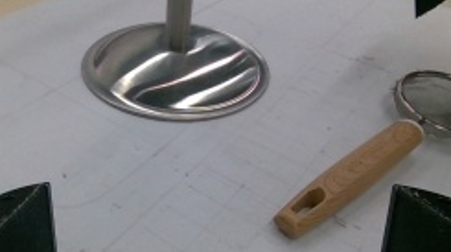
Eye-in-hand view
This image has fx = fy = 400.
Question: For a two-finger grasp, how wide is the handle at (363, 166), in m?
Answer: ~0.021 meters

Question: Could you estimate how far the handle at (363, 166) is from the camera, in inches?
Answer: ~9.0 inches

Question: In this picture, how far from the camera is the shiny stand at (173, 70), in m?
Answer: ~0.311 meters

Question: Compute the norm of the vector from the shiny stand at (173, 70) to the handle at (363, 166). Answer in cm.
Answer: ~15.8 centimeters

